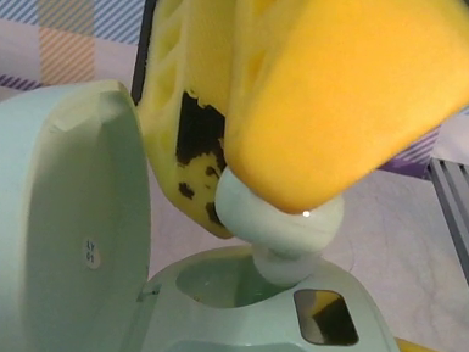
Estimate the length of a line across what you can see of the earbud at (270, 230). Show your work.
True span ~ 1.7 cm
Edge pixels: (222, 219), (326, 244)
Span in pixels = sqrt((326 - 222)**2 + (244 - 219)**2) = 107 px
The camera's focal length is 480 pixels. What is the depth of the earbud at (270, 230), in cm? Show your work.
Depth = focal length * true span / span in pixels = 480 * 1.7 / 107 = 7.6 cm
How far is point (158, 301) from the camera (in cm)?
7.8
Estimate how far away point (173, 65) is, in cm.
9.2
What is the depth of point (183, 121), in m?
0.080
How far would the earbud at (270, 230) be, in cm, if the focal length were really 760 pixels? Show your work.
Depth = focal length * true span / span in pixels = 760 * 1.7 / 107 = 12.1 cm
